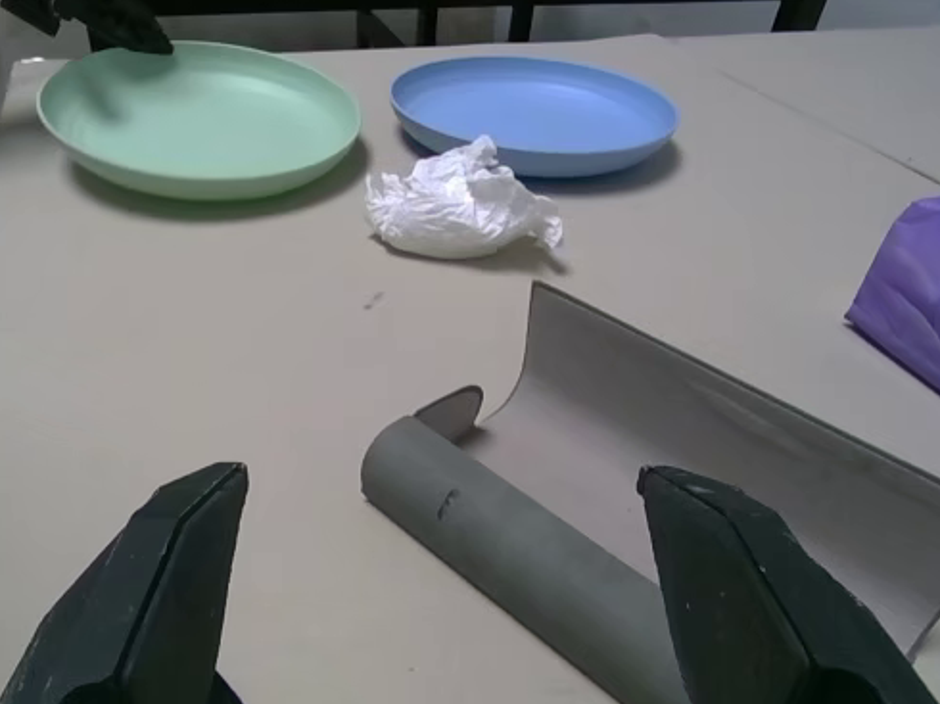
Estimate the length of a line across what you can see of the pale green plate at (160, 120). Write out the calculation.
True span ≈ 18.8 cm
Opposite edges: (43, 120), (359, 120)
Span in the image = 359 - 43 = 316 px
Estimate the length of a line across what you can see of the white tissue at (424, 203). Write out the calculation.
True span ≈ 8.0 cm
Opposite edges: (366, 210), (528, 191)
Span in the image = sqrt((528 - 366)^2 + (210 - 191)^2) = 163 px
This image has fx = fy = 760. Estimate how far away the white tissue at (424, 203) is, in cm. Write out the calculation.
Distance from the camera = focal length * true span / span in the image = 760 * 8.0 / 163 = 37.3 cm
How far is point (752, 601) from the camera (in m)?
0.09
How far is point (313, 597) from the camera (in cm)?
22.1
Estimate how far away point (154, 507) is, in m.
0.11
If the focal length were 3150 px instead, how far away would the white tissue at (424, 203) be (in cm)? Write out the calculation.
Distance from the camera = focal length * true span / span in the image = 3150 * 8.0 / 163 = 154.6 cm
